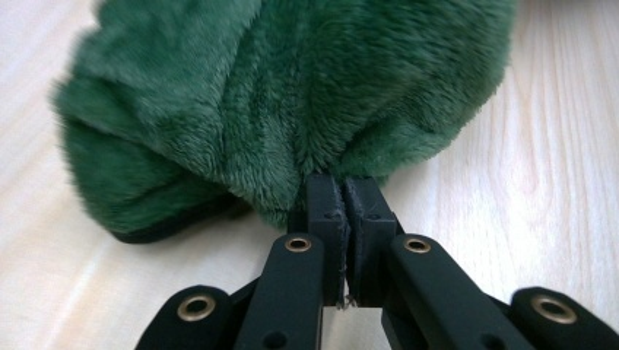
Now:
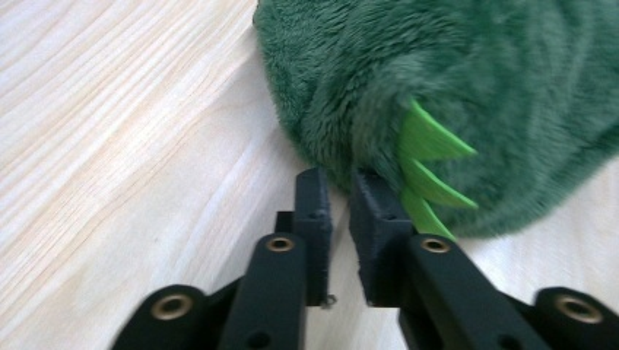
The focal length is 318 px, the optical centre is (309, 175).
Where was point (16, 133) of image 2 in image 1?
out of view
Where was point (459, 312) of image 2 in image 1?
on the gripper
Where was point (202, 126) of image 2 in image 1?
hidden
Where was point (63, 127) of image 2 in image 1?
out of view
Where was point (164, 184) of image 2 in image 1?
[41, 249]
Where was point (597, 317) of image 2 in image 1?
on the gripper
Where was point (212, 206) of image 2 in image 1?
[93, 265]
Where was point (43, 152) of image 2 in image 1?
out of view
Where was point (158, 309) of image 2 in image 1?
on the gripper
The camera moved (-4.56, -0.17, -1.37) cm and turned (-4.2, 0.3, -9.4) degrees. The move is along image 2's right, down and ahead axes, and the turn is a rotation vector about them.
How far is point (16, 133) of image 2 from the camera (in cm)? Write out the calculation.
Same point in image 1: out of view, so can't triangulate
Depth ≈ 14.7 cm
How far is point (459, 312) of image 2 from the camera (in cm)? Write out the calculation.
Same point in image 1: it moves with the camera, so can't triangulate
Depth ≈ 5.1 cm
